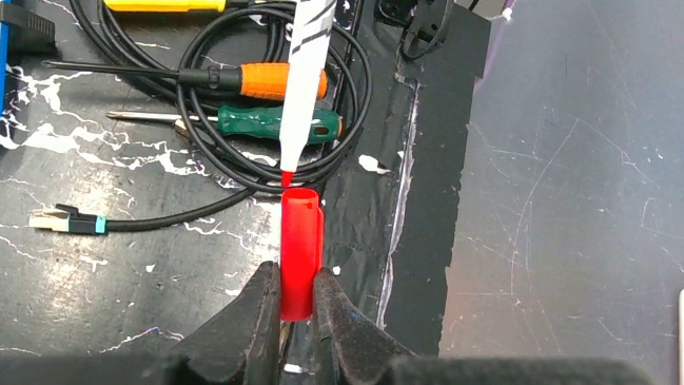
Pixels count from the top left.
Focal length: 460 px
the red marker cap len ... 4 cm.
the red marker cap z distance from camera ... 14 cm.
